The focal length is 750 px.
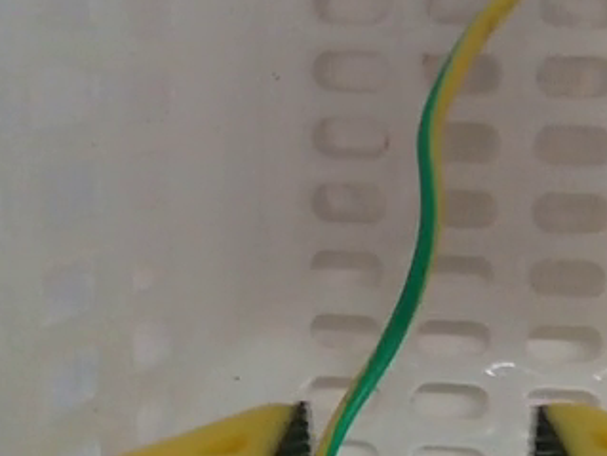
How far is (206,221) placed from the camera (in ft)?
0.34

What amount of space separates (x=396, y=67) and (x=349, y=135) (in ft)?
0.04

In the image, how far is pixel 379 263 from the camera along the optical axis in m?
0.11

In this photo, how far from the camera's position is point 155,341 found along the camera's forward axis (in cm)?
10.2

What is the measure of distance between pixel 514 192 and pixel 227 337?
46 mm

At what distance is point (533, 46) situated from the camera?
3.74 inches

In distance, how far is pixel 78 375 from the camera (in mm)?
91

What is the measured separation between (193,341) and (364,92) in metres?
0.04

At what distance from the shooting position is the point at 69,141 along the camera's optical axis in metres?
0.08

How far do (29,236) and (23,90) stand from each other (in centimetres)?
1.5

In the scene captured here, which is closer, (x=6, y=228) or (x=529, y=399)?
(x=6, y=228)

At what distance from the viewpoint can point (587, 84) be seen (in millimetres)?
94

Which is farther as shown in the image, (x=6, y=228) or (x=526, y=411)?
(x=526, y=411)

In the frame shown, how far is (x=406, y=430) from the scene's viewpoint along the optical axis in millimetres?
110

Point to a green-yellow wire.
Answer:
(429, 128)

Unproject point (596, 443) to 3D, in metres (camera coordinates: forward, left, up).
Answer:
(0.078, -0.031, -0.023)

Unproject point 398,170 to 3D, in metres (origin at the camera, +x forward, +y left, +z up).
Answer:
(0.103, -0.013, 0.008)
